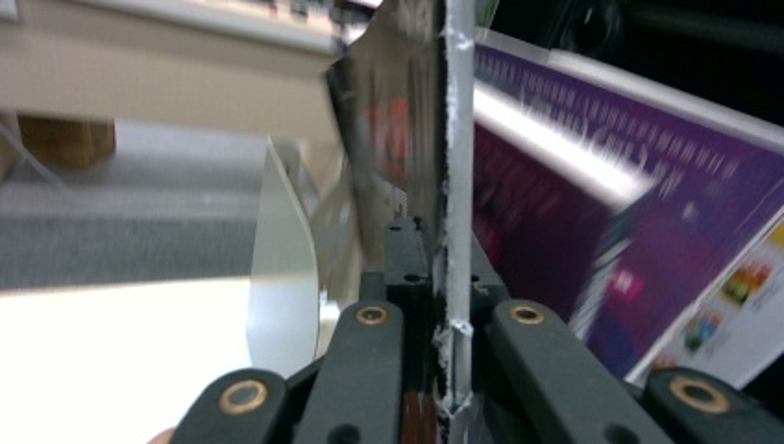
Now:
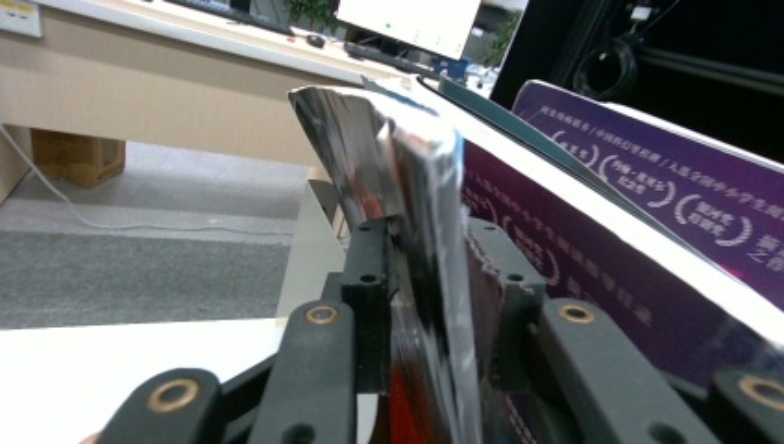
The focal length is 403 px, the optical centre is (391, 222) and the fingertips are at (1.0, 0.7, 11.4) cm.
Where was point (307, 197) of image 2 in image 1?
[270, 162]
